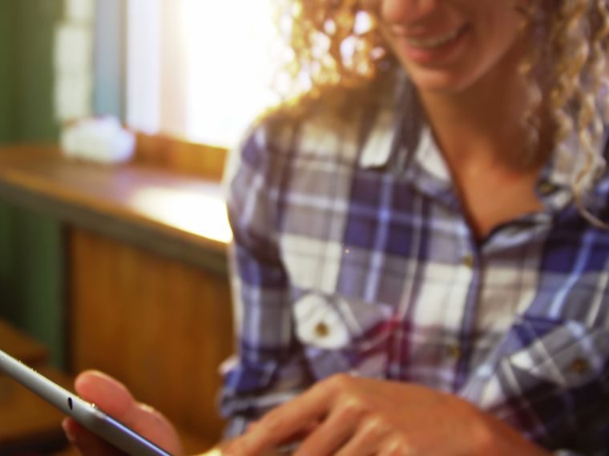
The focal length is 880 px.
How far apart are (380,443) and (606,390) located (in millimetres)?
323

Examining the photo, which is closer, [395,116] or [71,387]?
[71,387]

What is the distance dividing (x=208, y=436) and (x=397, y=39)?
126cm

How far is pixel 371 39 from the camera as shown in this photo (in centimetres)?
88

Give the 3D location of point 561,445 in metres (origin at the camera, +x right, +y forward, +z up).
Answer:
(0.24, 0.80, -0.20)

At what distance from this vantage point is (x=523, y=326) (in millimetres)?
794

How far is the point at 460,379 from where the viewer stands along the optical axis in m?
0.82

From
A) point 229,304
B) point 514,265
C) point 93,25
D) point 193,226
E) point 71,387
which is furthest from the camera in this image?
point 93,25

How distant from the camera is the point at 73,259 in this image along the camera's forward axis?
238cm

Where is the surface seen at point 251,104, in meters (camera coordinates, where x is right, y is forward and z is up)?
(-0.11, 1.83, 0.26)

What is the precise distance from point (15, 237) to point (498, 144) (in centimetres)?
230

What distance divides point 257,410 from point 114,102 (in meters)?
1.57

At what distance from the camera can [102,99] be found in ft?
7.65

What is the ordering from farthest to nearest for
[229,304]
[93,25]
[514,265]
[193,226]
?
1. [93,25]
2. [229,304]
3. [193,226]
4. [514,265]

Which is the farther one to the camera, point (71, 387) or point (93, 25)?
point (93, 25)

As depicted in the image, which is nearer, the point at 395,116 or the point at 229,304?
the point at 395,116

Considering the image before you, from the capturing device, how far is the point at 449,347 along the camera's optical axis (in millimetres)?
820

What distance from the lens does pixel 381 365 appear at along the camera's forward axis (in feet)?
2.79

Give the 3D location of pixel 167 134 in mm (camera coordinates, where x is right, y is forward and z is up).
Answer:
(-318, 2059, 218)

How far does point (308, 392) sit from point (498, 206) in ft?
1.02

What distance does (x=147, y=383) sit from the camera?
2.00 metres

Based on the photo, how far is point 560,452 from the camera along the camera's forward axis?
785 mm

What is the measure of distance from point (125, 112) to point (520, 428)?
173 cm
